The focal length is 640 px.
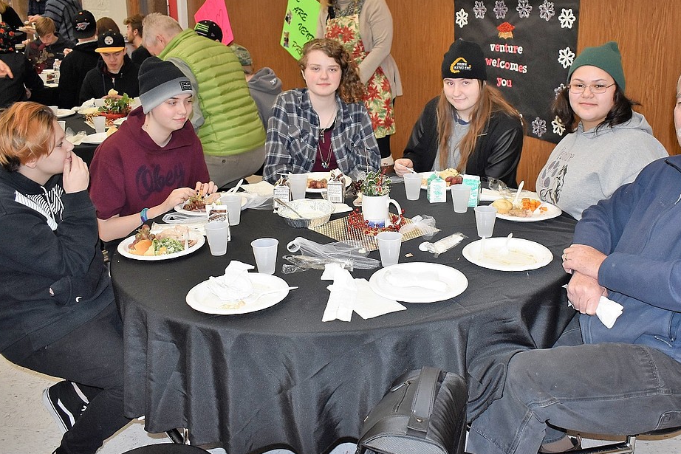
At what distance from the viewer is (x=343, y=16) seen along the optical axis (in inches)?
195

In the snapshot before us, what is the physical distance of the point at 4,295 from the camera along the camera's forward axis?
2.14 m

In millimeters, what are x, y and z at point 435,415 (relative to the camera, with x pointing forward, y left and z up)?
(1356, -201, -397)

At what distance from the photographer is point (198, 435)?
182cm

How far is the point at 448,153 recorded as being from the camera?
3.26m

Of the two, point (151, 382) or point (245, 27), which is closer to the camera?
point (151, 382)

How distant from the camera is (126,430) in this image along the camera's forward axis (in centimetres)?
274

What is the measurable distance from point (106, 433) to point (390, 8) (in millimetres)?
4394

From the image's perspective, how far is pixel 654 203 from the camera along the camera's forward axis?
1.99m

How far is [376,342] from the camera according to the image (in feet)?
5.48

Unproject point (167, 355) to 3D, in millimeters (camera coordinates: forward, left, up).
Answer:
(1811, 477, -354)

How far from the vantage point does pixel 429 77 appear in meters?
5.34

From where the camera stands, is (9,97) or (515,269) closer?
(515,269)

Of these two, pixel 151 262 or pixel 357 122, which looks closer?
pixel 151 262

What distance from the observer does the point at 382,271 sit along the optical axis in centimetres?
194

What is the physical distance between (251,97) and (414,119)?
66.1 inches

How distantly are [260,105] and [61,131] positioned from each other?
2714 millimetres

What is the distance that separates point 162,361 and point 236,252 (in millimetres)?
491

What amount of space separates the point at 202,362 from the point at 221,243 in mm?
516

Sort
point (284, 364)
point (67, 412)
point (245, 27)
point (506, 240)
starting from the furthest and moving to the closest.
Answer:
point (245, 27) > point (67, 412) > point (506, 240) > point (284, 364)

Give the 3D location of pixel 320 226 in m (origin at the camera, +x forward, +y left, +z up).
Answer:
(2.41, 0.08, 0.00)

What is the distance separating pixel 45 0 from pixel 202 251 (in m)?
9.14

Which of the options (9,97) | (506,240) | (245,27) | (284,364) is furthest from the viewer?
(245,27)
